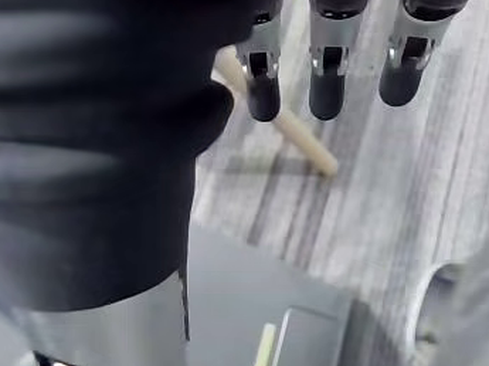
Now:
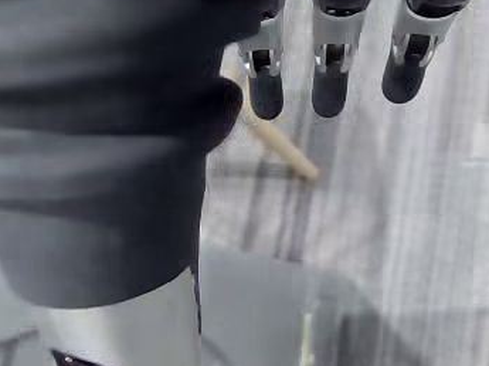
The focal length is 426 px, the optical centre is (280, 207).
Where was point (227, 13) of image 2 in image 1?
on the gripper
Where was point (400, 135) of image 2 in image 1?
[446, 118]
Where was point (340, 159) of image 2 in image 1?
[368, 150]
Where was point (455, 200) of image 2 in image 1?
out of view
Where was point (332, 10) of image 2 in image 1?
on the gripper
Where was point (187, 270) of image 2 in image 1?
on the gripper
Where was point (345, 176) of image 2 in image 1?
[371, 171]
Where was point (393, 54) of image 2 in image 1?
on the gripper
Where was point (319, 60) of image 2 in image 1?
on the gripper
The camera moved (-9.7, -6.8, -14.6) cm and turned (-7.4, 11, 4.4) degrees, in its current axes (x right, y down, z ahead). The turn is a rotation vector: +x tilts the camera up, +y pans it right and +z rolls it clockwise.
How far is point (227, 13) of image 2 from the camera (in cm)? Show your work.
In image 1: it moves with the camera, so can't triangulate
Estimated depth ≈ 5.3 cm
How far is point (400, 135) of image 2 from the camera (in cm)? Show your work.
In image 1: (446, 118)
Lens distortion: small
With the camera's turn undone = (446, 118) rotated by (7.4, -11, -4.4) degrees = (352, 56)
Parallax in y = 56 − 135 = -79 px
Pixels from centre = 56 − 207 = -151 px
Depth = (focal length × move down − pixels from centre × move ahead) ÷ parallax = (426 × (-6.8) − (-151) × (-14.6)) ÷ (-79) = (-2896.8 − 2204.6) ÷ (-79) = -5101.4 ÷ (-79) = 64.6 cm
